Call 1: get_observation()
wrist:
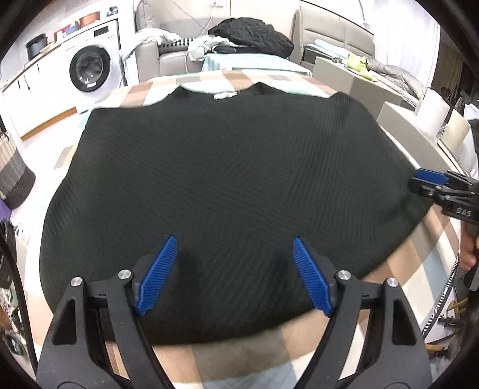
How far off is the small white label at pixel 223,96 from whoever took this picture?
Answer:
14.6 inches
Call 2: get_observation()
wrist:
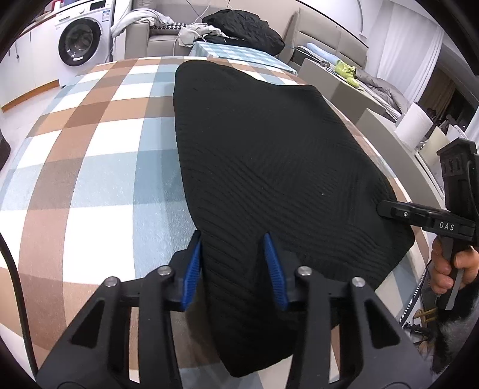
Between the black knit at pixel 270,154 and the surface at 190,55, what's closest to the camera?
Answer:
The black knit at pixel 270,154
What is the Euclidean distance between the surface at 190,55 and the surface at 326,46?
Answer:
96.6 inches
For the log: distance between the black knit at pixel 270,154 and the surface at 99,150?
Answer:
8.1 inches
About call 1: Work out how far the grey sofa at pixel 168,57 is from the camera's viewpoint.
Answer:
51.7 inches
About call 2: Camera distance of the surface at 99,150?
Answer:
7.1 inches
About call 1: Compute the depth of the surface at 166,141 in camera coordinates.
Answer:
9.1 inches
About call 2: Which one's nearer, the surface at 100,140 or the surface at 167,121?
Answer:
The surface at 100,140
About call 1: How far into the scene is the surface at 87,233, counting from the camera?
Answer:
5.5 inches
